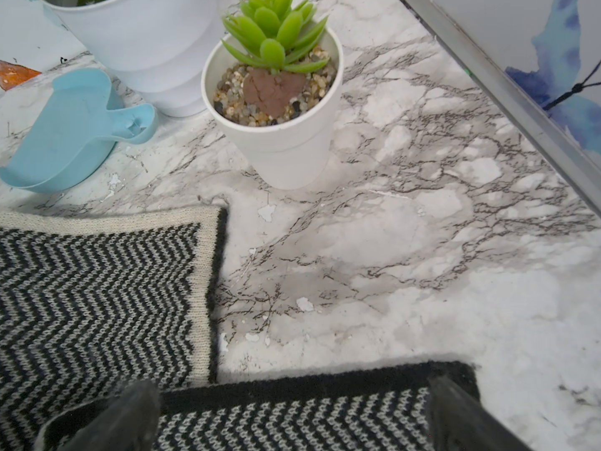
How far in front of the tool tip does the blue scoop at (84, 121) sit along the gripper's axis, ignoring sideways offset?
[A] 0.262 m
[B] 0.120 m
[A] 0.262 m

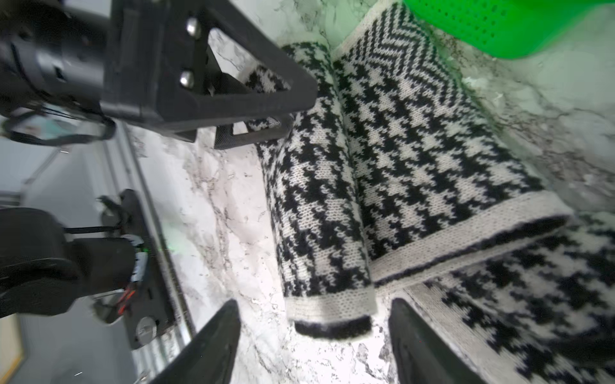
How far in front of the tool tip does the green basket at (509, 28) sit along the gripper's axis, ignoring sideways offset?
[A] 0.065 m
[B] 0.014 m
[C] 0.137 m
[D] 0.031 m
[C] 0.137 m

